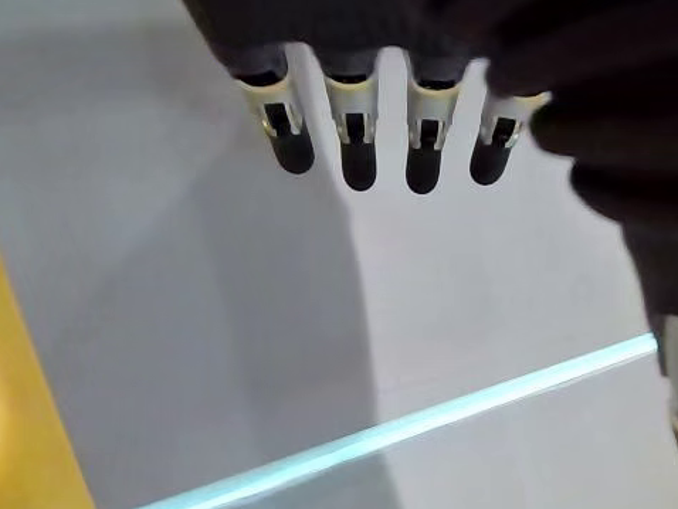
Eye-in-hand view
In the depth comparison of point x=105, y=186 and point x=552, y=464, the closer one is point x=105, y=186.
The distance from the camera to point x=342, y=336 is 22 inches.
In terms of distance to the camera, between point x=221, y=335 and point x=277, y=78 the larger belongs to point x=221, y=335.
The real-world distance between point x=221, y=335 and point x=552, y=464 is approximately 20 inches.
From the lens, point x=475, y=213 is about 23 inches away.
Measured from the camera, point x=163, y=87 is 21 inches away.
